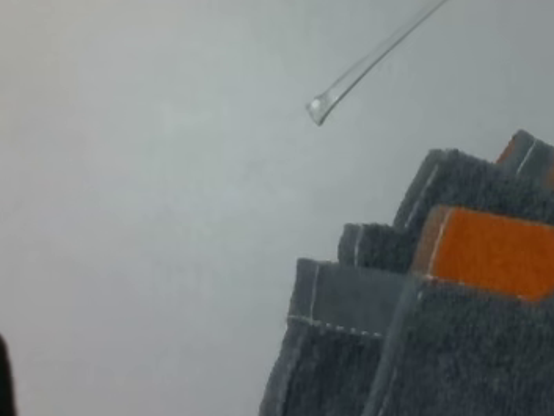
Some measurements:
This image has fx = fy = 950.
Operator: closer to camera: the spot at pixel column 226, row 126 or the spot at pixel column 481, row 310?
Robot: The spot at pixel column 481, row 310
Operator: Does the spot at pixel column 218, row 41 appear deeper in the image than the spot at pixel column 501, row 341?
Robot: Yes
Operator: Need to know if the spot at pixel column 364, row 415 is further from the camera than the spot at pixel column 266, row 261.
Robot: No
